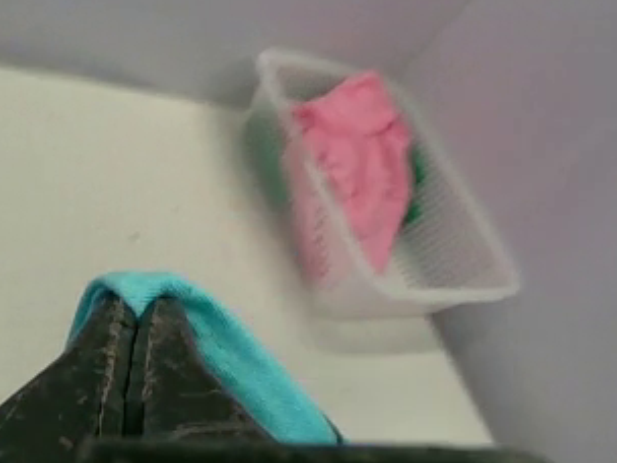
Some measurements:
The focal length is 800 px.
### The surface at <74, 11> closer than the surface at <208, 155>? Answer in JSON.
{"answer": true}

### The surface at <173, 171> closer than the surface at <413, 108>? Answer in JSON.
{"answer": true}

### The surface at <390, 297> closer than the surface at <421, 254>? Answer in JSON.
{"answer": true}

### What's the camera's distance to the surface at <315, 356> in cm? Answer in JSON.
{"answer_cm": 84.1}

### Measure the straight-line distance from the surface at <173, 171> to the surface at <315, 356>. Measure in cm. Answer in JSON.
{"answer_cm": 25.3}

### Kindly provide the distance between the surface at <390, 297> and the surface at <208, 155>. Measure in cm. Answer in JSON.
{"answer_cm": 28.0}

